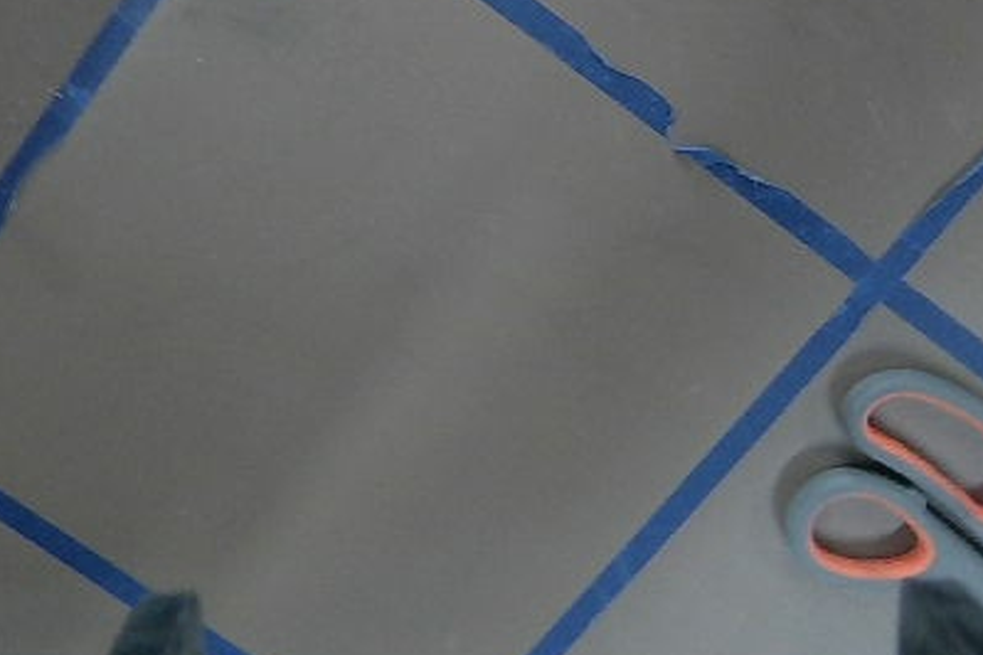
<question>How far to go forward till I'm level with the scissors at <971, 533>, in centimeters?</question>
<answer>21.8 centimeters ahead.</answer>
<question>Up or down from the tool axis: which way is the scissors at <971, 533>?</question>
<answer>Move the gripper down.</answer>
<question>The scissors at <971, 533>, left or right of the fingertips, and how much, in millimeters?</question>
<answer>Best guess: 158 millimeters to the right.</answer>
